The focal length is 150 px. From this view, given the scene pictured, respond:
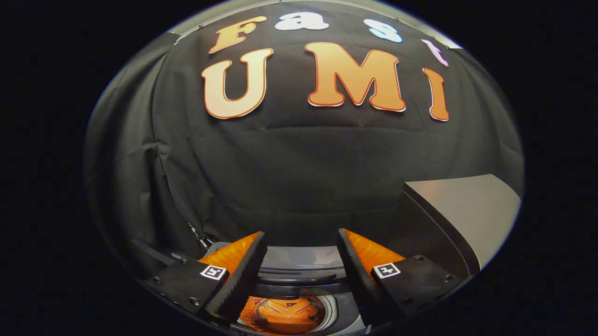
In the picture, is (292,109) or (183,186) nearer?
(292,109)

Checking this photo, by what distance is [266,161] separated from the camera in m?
0.568

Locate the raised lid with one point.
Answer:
(467, 215)

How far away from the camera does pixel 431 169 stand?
0.533m

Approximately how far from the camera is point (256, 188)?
61.9 centimetres

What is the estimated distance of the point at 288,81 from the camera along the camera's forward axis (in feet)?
1.440

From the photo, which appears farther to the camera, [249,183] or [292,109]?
[249,183]

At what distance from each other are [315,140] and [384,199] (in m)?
0.430

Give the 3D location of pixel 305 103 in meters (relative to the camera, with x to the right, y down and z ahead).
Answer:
(0.007, -0.264, 0.471)

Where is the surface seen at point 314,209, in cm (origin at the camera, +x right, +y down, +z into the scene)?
(5.0, 19.9, 64.0)

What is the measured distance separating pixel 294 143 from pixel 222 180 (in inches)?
15.15

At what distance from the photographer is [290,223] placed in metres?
0.681

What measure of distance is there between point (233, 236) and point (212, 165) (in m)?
0.510

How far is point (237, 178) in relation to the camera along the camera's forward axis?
2.002ft

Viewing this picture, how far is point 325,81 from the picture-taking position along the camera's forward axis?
430 millimetres

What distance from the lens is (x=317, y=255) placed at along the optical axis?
0.977 feet

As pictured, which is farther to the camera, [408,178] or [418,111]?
[408,178]

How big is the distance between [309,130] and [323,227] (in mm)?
517

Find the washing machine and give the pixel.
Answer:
(299,272)
